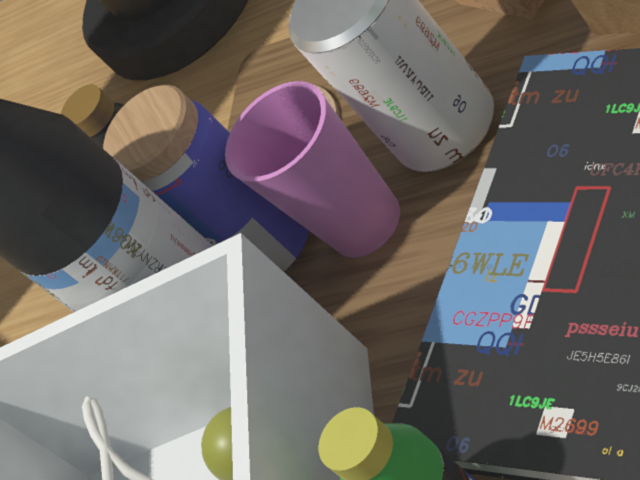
What is the distance between the camera and the cup @ (x=318, y=176)?
A. 81.0 cm B. 137.1 cm C. 232.1 cm
=> A. 81.0 cm
what's the real distance the cup @ (x=318, y=176) to point (x=527, y=405)
A. 50.2 cm B. 17.1 cm C. 29.3 cm
=> B. 17.1 cm
What distance is the can @ (x=397, y=76) from the camera at?
A. 158.5 cm B. 81.0 cm
=> B. 81.0 cm
Determine whether the jar @ (x=197, y=173) is positioned at a distance of less than 40 cm from the camera.
A. Yes B. No
=> B. No
